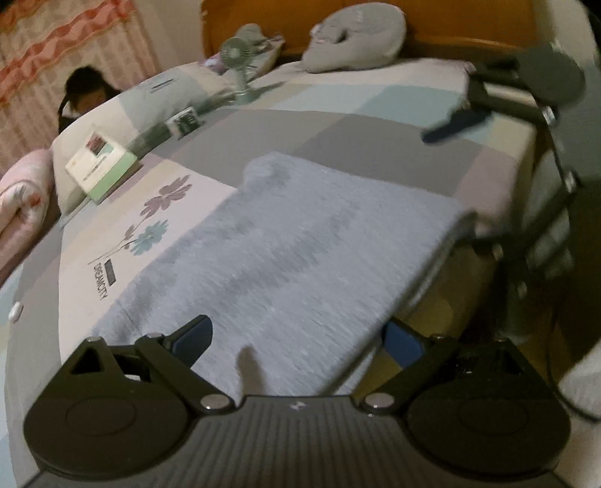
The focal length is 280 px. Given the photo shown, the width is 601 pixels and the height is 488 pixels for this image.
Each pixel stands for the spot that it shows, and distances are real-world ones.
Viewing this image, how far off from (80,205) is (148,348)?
2.678 ft

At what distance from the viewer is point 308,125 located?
455mm

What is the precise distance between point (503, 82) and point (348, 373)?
0.196 m

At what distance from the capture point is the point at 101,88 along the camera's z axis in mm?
846

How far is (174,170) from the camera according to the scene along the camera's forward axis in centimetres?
51.7

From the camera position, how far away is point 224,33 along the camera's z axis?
1.187 metres

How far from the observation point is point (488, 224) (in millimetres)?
212

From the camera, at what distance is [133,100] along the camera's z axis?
670 millimetres

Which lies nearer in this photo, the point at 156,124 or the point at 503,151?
the point at 503,151

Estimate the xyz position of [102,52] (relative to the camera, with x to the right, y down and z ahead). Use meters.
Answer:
(-1.617, -1.673, 1.420)

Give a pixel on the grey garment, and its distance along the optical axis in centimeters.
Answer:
[300, 244], 22.8 centimeters

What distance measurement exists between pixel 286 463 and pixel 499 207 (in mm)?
282

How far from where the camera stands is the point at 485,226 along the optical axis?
21.2 centimetres

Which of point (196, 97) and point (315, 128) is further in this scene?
point (196, 97)

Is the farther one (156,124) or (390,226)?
(156,124)

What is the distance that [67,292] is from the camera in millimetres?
352

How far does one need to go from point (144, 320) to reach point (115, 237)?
11.61 inches

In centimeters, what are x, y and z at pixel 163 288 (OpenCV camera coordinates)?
(-12.0, 3.1, 23.1)
